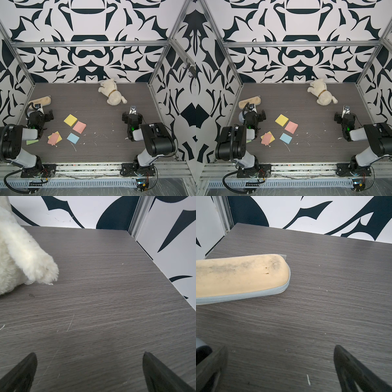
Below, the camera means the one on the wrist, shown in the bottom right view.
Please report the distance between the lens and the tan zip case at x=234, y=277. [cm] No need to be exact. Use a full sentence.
The distance between the lens and the tan zip case at x=234, y=277 is 16 cm.
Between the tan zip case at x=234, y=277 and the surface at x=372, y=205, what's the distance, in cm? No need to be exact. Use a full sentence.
From the tan zip case at x=234, y=277 to the surface at x=372, y=205 it is 43 cm.
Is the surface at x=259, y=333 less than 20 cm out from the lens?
yes
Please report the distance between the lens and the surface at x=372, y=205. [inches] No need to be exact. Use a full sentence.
The surface at x=372, y=205 is at a depth of 14 in.
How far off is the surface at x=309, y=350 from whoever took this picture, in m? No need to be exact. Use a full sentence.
Along the camera's viewing axis, the surface at x=309, y=350 is 0.16 m out.
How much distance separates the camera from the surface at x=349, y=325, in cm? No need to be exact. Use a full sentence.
Relative to the camera, the surface at x=349, y=325 sits at a depth of 19 cm.
